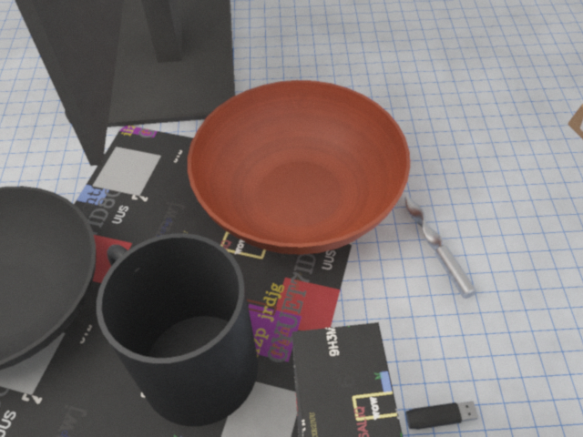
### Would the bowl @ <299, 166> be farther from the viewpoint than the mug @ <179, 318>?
Yes.

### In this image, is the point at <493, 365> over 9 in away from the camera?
Yes.

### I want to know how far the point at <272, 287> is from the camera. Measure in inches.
Roughly 18.8 in.

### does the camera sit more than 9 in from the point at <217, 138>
Yes.

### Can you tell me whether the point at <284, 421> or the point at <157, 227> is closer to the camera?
The point at <284, 421>.

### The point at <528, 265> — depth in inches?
Roughly 19.0 in.

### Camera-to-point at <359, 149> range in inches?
Roughly 21.2 in.

